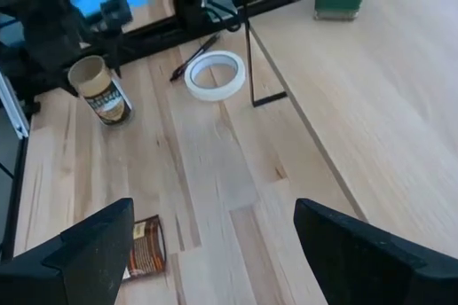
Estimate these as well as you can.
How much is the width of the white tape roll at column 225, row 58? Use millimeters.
101 millimeters

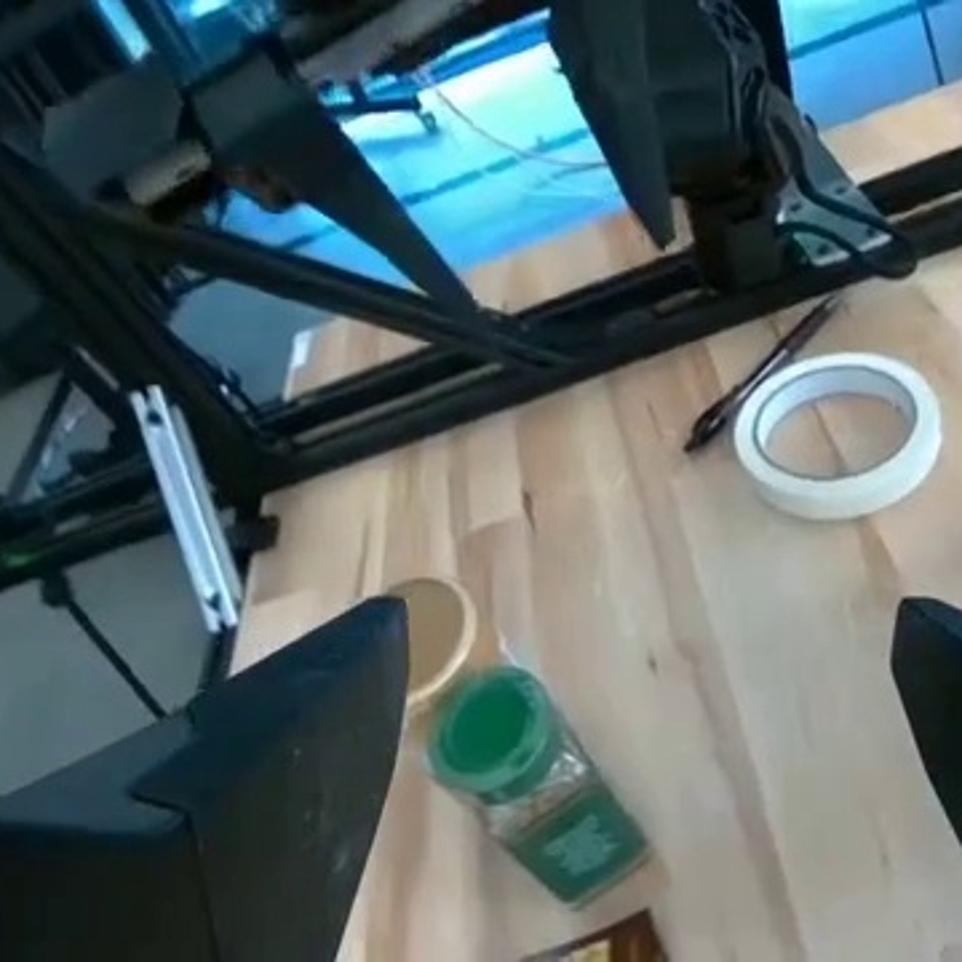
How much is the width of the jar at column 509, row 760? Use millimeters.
40 millimeters

